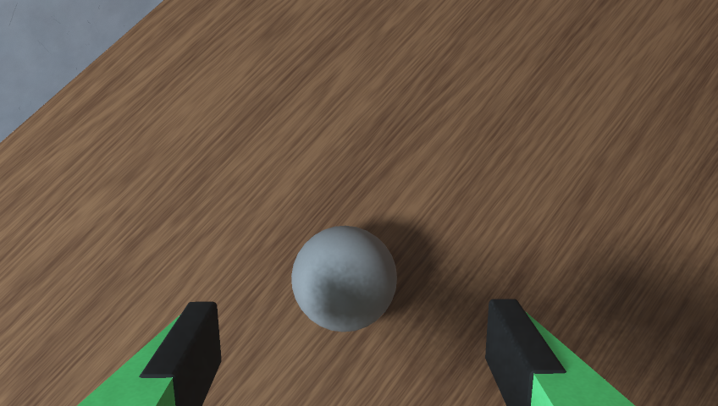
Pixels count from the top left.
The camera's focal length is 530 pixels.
In the left-right direction, the surface at (134,211) is displaced from the claw by 0.095 meters left.
For the fingers to line up with the ball, the hand should shift 0.003 meters left.
From the end effector fingertips to the surface at (650,51) it is 0.213 meters.
The surface at (106,156) is located 0.157 meters from the end effector's fingertips.
Along the gripper's pointing direction, the ball lies ahead of the fingertips by 0.040 meters.
